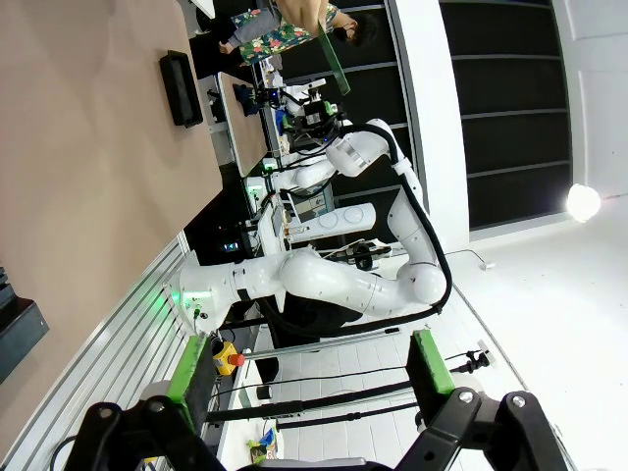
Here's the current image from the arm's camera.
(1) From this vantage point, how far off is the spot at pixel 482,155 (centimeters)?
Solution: 468.5
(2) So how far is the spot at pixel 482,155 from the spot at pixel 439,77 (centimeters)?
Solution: 133.1
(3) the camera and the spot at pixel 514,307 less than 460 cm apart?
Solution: yes
